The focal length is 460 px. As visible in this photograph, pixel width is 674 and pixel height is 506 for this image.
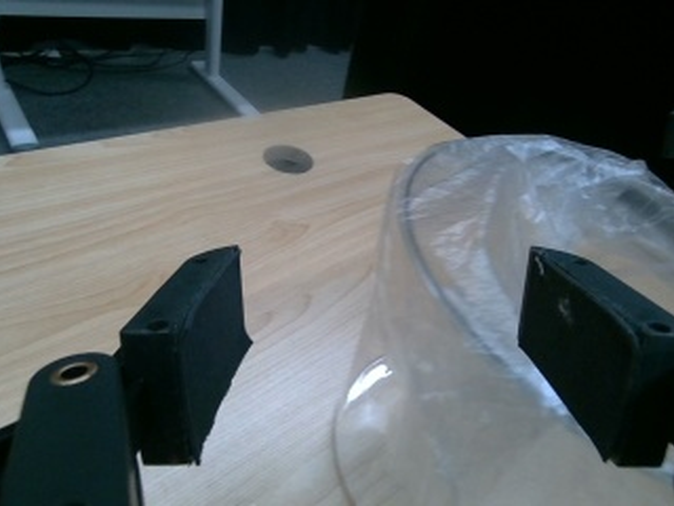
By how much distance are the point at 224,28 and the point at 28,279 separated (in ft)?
7.058

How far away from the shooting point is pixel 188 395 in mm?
70

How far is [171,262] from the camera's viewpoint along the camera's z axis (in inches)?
12.77

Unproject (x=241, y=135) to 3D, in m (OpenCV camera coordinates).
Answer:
(-0.097, -0.119, 0.465)

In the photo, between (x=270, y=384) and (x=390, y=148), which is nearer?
(x=270, y=384)

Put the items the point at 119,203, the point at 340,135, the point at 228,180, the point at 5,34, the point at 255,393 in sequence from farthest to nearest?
the point at 5,34 > the point at 340,135 > the point at 228,180 > the point at 119,203 > the point at 255,393

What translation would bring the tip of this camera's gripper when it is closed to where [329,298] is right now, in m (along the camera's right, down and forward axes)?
(-0.015, 0.026, 0.222)

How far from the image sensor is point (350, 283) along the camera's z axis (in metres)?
0.351

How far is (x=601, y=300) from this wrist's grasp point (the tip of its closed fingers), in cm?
5.2

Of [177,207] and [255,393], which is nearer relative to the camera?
[255,393]

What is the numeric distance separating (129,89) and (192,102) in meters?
0.234

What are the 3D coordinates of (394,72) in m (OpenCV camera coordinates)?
(0.163, -0.508, 1.287)

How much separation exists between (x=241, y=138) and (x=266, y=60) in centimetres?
197.2

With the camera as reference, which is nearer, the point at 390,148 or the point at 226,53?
the point at 390,148

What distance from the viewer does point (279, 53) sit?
2.332m

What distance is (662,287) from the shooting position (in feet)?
0.645

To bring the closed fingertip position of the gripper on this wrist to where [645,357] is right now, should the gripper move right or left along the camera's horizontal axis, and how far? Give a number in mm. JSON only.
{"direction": "right", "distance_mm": 34}

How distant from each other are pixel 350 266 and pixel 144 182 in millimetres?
185

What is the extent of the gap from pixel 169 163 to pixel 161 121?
1.358 m

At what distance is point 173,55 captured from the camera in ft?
6.624

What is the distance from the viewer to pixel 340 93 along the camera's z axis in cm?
214.1

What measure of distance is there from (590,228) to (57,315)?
0.971 feet

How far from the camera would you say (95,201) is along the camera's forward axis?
0.350 m

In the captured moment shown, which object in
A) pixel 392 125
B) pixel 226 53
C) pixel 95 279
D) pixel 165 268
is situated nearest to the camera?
pixel 95 279

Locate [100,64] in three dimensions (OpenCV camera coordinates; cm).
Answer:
(-94.1, -74.9, 180.6)

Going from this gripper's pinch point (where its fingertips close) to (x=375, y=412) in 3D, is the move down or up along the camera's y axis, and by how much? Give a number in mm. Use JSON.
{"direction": "down", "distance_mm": 89}

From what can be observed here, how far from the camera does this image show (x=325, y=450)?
0.833 feet
